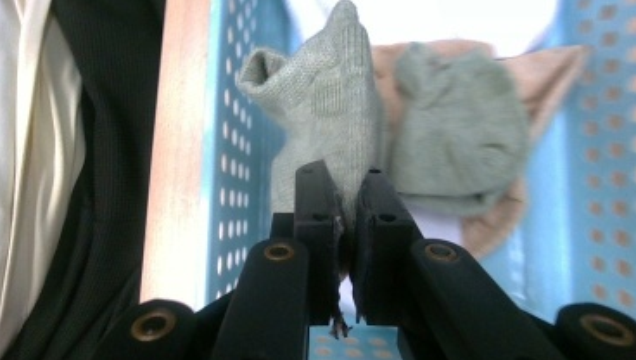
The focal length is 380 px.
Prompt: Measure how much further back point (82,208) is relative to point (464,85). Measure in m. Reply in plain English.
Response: Roughly 0.051 metres farther from the camera.

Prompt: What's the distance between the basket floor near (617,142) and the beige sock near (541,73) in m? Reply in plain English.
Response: The distance is about 0.056 metres.

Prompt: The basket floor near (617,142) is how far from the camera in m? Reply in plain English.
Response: Around 0.200 metres.

